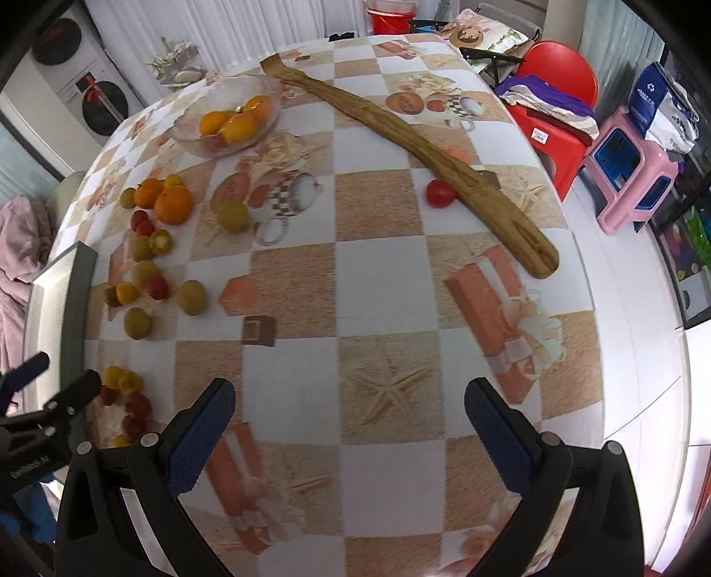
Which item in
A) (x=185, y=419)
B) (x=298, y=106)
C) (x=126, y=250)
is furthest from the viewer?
(x=298, y=106)

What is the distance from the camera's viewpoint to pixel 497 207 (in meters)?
0.16

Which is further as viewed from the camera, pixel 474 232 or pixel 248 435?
pixel 474 232

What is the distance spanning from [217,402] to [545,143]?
1.00m

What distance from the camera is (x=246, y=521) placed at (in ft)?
0.43

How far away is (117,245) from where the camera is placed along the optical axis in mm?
229

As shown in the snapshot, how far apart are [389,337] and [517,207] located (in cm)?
13.4

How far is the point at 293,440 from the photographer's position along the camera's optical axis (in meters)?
0.15

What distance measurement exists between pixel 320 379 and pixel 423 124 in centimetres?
24.1

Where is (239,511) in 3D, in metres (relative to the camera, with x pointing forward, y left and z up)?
(0.135, 0.075, -0.143)

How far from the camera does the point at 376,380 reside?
15.5 centimetres

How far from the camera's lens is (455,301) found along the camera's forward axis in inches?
6.37

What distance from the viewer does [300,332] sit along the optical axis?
170mm

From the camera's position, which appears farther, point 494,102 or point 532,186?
point 494,102

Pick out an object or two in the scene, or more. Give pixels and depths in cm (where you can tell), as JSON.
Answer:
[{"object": "long wooden stick", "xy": [427, 147], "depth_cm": 19.0}, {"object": "red chair", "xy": [556, 80]}]

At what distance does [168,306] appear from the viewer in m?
0.19

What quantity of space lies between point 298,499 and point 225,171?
285 mm

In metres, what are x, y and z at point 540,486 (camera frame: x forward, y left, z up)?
(0.044, -0.048, -0.046)
